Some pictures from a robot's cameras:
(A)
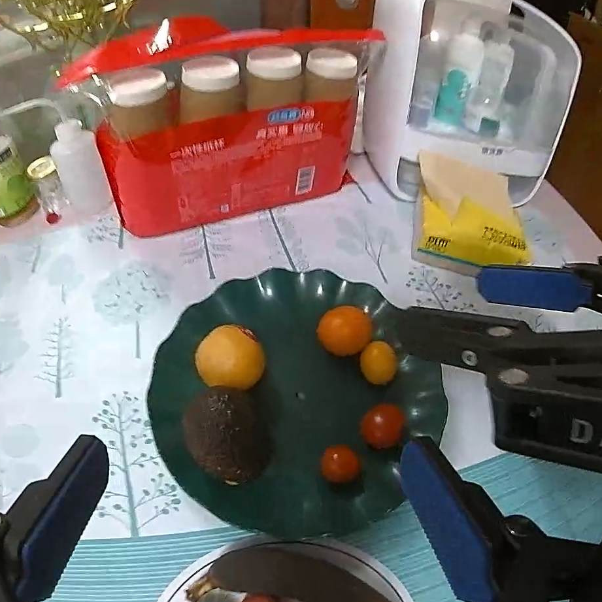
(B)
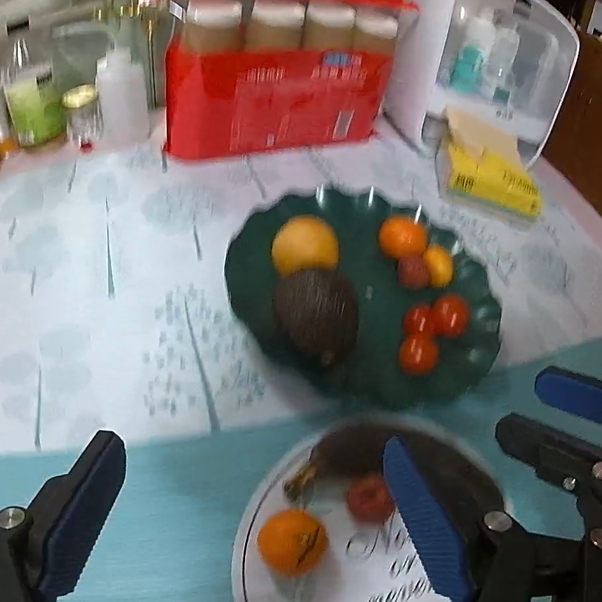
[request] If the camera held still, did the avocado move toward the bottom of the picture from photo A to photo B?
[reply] no
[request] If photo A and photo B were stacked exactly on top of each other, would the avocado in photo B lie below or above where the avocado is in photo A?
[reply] above
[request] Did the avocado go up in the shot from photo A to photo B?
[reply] yes
